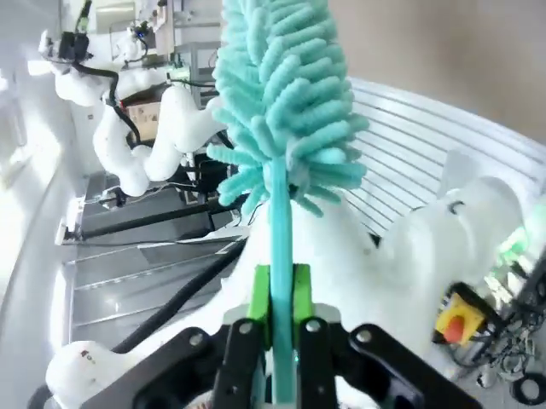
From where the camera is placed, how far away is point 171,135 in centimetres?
90.5

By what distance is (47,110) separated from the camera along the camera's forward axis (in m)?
3.595

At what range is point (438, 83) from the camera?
343 mm

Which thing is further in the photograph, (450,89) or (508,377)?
(508,377)

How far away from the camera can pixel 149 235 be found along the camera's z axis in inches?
167.86

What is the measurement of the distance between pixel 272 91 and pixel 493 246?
37.3 cm

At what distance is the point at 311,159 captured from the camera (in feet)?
0.527

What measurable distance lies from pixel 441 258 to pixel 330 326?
25.2 centimetres

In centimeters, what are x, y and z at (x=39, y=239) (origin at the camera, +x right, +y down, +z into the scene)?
(-273.1, 34.7, 285.1)

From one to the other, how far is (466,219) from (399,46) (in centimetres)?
26.2

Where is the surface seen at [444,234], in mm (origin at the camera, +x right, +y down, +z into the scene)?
(197, 28, 317)

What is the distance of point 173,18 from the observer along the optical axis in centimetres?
183.3

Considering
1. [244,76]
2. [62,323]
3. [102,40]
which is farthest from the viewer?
[102,40]

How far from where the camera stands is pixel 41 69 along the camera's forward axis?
3.285 meters

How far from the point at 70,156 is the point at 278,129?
6.077 metres

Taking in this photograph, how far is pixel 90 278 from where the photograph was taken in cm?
340.3

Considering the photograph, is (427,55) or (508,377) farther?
(508,377)

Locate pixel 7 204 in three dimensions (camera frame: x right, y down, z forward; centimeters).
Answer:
(-256.3, -5.9, 216.3)

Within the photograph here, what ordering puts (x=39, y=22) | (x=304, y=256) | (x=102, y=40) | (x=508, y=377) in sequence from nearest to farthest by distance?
(x=304, y=256)
(x=508, y=377)
(x=39, y=22)
(x=102, y=40)

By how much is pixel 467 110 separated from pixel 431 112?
0.208 meters

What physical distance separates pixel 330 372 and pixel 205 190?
10.198 ft

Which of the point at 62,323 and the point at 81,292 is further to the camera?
the point at 81,292

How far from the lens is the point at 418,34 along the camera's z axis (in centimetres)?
34.1
